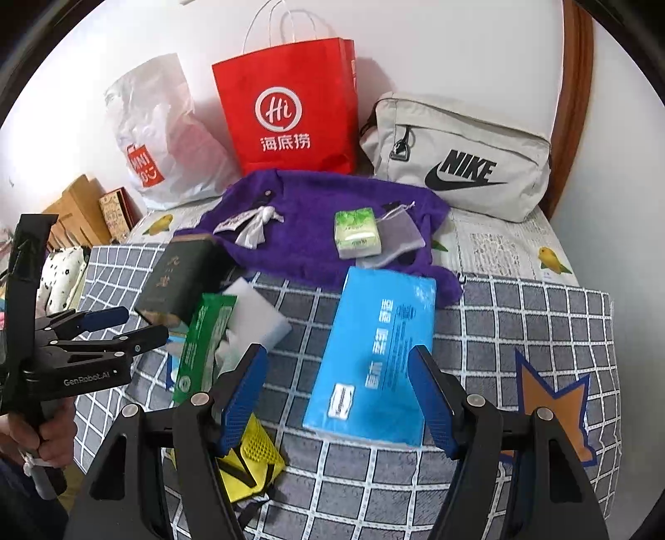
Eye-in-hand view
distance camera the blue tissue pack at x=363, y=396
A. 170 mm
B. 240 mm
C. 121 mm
A
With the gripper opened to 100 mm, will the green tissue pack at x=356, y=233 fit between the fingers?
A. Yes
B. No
A
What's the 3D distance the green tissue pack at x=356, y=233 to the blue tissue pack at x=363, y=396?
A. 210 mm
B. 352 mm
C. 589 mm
A
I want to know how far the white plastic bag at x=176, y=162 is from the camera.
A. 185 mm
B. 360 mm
B
